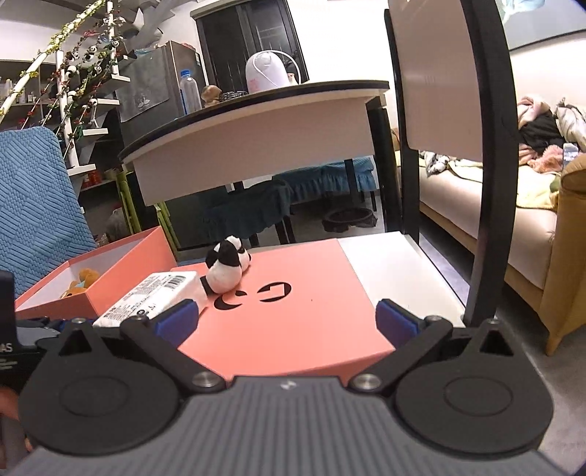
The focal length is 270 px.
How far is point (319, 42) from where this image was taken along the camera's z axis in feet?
6.421

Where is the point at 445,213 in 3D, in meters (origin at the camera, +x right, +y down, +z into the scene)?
(0.690, -0.102, 1.040)

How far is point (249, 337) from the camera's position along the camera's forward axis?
0.284 metres

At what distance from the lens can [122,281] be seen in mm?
359

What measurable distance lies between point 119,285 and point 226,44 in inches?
103.15

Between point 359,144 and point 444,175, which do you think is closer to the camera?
point 359,144

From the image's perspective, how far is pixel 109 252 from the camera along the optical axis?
55.6 centimetres

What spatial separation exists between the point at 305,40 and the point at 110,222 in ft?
7.925

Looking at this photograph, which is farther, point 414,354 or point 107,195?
point 107,195

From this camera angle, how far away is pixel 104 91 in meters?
1.487

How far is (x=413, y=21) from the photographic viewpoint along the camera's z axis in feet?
0.962

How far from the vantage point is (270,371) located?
22.8 centimetres

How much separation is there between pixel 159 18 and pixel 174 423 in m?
2.827

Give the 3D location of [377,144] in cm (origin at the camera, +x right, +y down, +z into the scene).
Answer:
(22.7, -23.1, 62.9)

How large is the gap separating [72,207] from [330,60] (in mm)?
2270

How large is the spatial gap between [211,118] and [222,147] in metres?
0.110

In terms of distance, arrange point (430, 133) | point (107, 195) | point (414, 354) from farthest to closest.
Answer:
point (107, 195), point (430, 133), point (414, 354)

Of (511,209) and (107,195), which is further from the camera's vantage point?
(107,195)

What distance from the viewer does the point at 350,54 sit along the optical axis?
1961 millimetres

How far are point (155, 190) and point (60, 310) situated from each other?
1.687 feet

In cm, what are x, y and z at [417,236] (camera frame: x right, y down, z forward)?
(27.9, -0.2, 53.7)

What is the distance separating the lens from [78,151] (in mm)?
1315

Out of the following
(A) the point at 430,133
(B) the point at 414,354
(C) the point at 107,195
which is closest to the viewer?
(B) the point at 414,354
